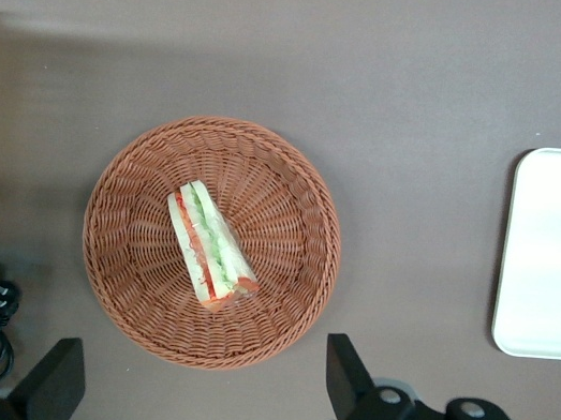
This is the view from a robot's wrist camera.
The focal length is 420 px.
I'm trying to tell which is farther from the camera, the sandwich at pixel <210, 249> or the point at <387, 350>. The point at <387, 350>.
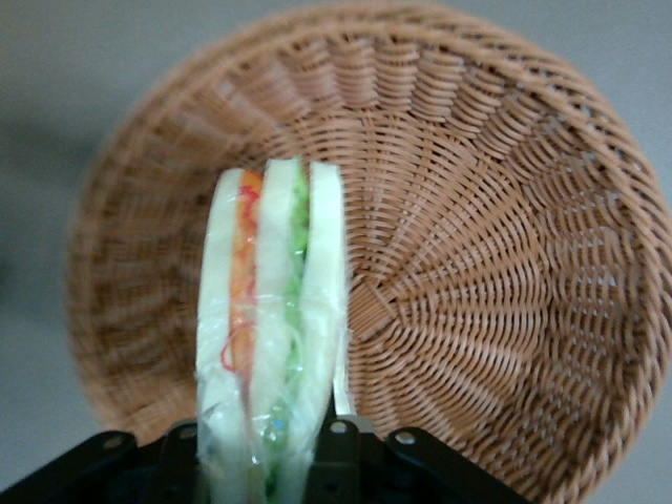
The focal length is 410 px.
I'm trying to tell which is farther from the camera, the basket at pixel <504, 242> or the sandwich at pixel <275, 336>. The basket.
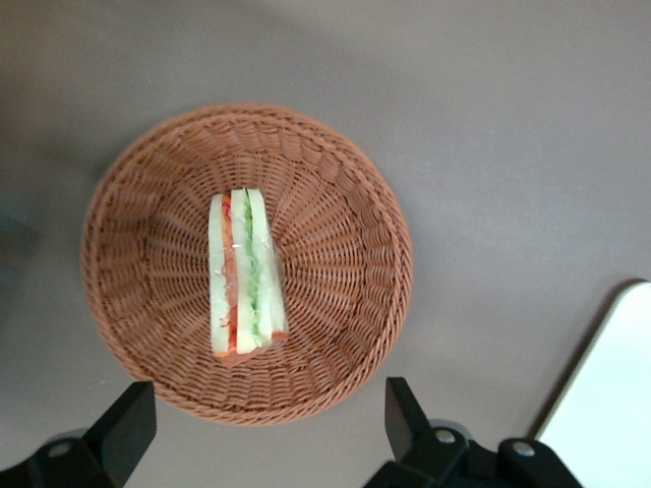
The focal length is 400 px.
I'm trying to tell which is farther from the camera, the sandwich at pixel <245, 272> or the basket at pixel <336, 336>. The basket.
